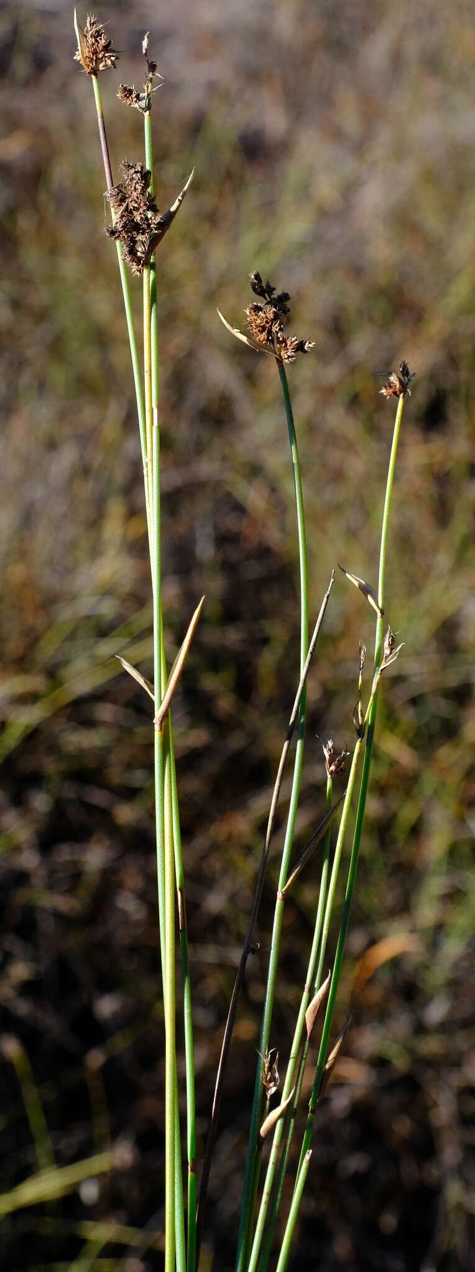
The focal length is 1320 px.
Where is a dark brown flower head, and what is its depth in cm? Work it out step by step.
Location: (139, 215)
Endpoints: (138, 163), (139, 272)
Apparent size = sqrt((139 - 138)**2 + (272 - 163)**2) = 109 px
Physical size ~ 2.1 cm
Depth = focal length * physical size / apparent size = 1320 * 2.1 / 109 = 25.4 cm
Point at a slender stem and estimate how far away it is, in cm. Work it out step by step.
Location: (358, 809)
Endpoints: (295, 1197), (403, 395)
Apparent size = sqrt((403 - 295)**2 + (1197 - 395)**2) = 809 px
Physical size ~ 16.8 cm
Depth = focal length * physical size / apparent size = 1320 * 16.8 / 809 = 27.4 cm
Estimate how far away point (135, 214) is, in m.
0.253
